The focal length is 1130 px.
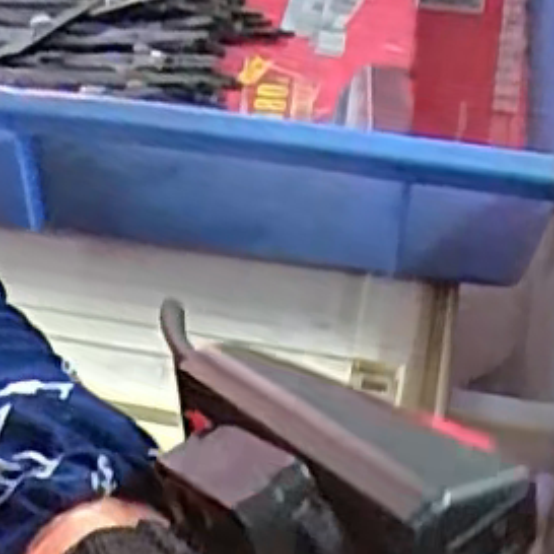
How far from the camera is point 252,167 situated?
419 mm

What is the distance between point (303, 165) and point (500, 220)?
0.245 feet

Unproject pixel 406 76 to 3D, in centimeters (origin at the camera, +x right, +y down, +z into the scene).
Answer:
(6.1, -9.4, 55.1)

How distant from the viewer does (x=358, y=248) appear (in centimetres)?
45.0

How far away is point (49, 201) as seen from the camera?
18.60 inches

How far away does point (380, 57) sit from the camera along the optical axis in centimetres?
56.3

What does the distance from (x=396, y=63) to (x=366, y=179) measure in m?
0.158

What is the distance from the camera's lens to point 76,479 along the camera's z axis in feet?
0.709

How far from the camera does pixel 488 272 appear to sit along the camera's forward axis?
0.454m

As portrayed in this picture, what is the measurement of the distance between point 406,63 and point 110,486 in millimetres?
373

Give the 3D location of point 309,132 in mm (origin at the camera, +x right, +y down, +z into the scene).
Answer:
(11, -51, 408)

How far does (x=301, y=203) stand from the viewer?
0.429m

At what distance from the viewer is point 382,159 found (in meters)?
0.409

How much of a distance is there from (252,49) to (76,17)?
0.104m

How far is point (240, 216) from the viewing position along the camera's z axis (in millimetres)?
443

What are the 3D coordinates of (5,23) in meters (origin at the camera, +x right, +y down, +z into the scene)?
(-0.120, -0.111, 0.498)

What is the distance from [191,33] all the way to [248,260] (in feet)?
0.314

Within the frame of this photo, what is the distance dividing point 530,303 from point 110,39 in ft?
0.862
